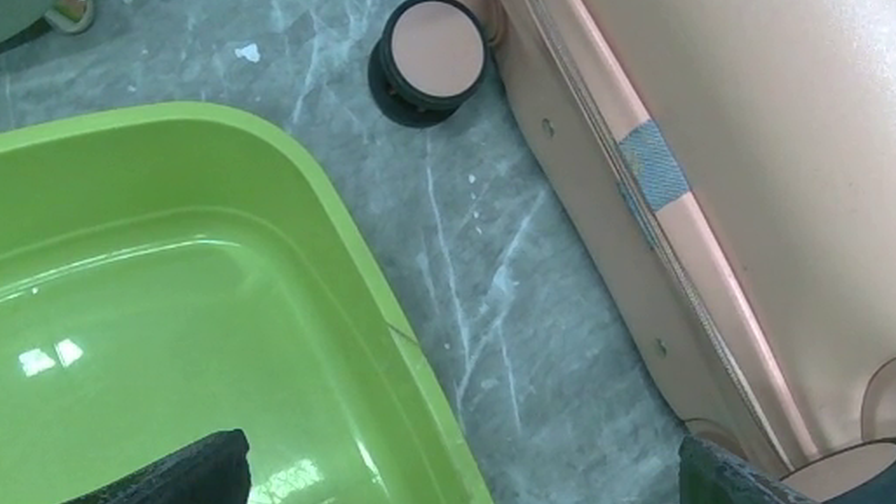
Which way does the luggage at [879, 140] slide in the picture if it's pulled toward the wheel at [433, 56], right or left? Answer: left
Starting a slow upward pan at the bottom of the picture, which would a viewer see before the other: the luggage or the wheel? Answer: the luggage
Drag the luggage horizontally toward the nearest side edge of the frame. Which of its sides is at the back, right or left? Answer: left
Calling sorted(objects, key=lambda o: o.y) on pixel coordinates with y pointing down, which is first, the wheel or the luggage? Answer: the wheel
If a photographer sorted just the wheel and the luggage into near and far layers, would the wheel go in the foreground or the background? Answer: the background
